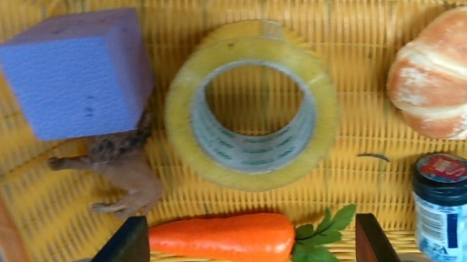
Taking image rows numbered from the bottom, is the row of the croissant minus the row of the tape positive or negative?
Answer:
positive
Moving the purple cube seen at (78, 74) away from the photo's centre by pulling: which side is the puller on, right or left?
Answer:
left
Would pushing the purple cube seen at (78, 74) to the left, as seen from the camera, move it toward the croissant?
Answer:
no
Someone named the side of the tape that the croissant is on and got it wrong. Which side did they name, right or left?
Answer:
left
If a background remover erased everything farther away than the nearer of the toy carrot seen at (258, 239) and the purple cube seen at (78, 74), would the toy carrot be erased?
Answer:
yes
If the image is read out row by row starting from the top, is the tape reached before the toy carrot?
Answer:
yes
